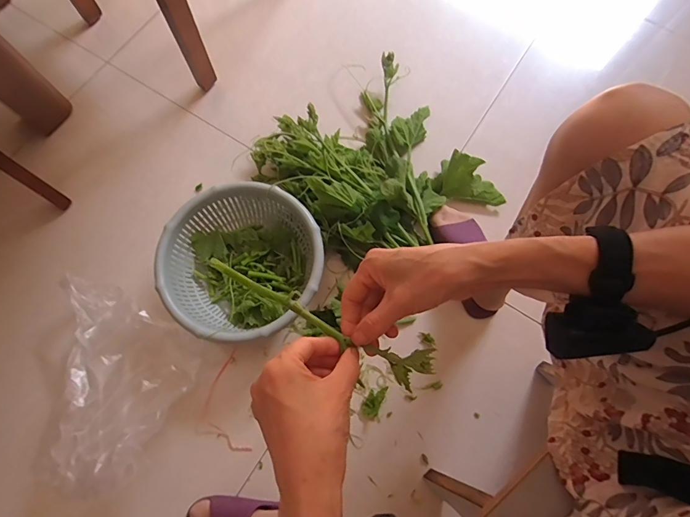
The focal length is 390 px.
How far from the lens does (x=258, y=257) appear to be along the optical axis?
2.408ft

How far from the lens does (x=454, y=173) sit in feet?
2.617

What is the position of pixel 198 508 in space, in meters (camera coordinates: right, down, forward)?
(-0.237, 0.404, 0.631)

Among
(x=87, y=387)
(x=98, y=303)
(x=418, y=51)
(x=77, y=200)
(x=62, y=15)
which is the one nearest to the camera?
(x=87, y=387)

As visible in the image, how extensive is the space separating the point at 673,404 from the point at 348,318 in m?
0.301

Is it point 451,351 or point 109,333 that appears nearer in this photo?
point 109,333

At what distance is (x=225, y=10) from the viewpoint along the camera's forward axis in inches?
44.43

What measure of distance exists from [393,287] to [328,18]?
3.106ft

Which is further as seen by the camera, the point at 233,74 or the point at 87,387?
the point at 233,74

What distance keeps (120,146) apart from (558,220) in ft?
2.857

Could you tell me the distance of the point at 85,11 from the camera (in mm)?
956

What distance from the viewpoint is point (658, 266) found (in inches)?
10.82

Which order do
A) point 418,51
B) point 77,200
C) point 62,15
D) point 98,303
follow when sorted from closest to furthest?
1. point 98,303
2. point 77,200
3. point 418,51
4. point 62,15

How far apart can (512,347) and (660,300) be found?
0.490 meters

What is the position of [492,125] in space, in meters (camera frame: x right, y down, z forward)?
(0.317, -0.285, 0.841)

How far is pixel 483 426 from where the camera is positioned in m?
0.688

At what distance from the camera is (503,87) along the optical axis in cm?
88.8

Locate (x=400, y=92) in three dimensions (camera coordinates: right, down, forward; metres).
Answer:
(0.125, -0.378, 0.886)

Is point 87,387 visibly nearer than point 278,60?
Yes

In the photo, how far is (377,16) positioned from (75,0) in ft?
2.368

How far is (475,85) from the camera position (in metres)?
0.920

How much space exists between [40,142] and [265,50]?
568mm

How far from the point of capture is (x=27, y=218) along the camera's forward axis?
2.700 ft
